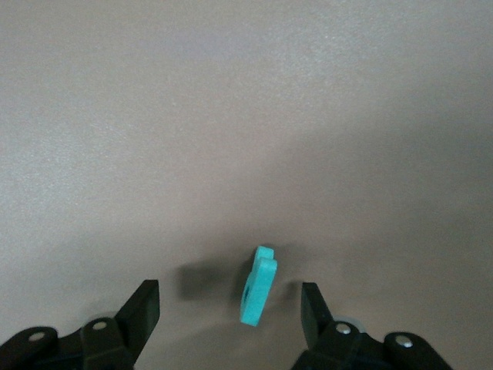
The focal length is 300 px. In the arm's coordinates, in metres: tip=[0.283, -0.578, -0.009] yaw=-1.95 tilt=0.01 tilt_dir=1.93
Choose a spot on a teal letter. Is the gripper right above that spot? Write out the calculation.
Teal letter: pixel (259, 286)
Going straight down, the gripper lands at: (230, 301)
Offset right in the image ≈ 0.016 m
Offset up in the image ≈ 0.020 m
Image right, in the arm's axes = (cos(yaw), sin(yaw)) = (cos(-1.95), sin(-1.95)) = (-0.370, -0.929)
Image up, in the arm's axes = (-sin(yaw), cos(yaw)) = (0.929, -0.370)
Move = offset right * image right + offset up * image up = 0.016 * (-0.370, -0.929) + 0.020 * (0.929, -0.370) = (0.013, -0.022) m
New position = tip + move = (0.283, -0.578) + (0.013, -0.022) = (0.296, -0.600) m
Distance to move = sqrt(0.013^2 + (-0.022)^2) = 0.026 m
Lined up (within 0.02 m)? 0.026 >= 0.02, so no
